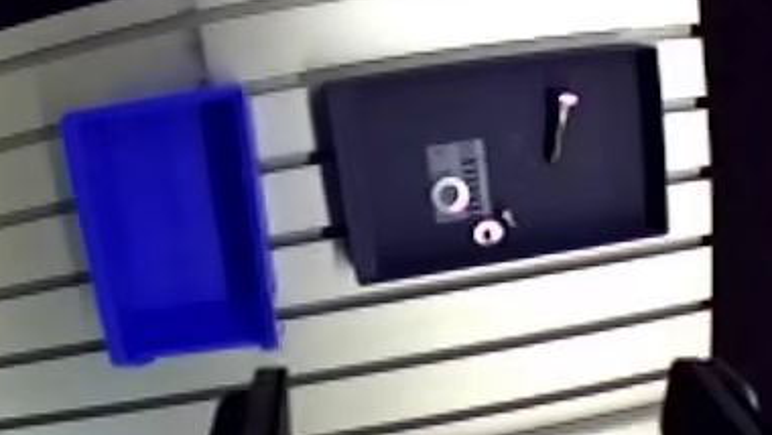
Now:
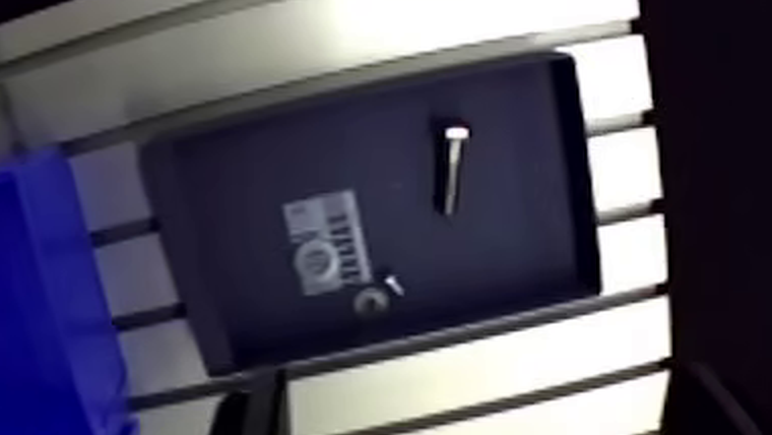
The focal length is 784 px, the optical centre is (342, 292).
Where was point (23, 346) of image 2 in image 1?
[183, 258]
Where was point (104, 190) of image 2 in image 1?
[275, 125]
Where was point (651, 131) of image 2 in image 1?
[704, 112]
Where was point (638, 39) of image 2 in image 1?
[699, 41]
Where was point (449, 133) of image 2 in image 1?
[562, 98]
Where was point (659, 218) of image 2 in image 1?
[708, 182]
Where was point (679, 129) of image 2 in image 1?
hidden
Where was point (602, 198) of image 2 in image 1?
[670, 161]
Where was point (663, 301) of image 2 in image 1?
[707, 251]
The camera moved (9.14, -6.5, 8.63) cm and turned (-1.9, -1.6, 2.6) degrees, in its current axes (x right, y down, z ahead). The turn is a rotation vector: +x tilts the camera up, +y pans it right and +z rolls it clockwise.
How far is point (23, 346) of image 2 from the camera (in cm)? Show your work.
Match in image 1: (183, 258)
Lens distortion: too large to triangulate
Depth ≈ 41.8 cm
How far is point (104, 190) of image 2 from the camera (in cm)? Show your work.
Match in image 1: (275, 125)
Lens distortion: too large to triangulate
Depth ≈ 38.9 cm
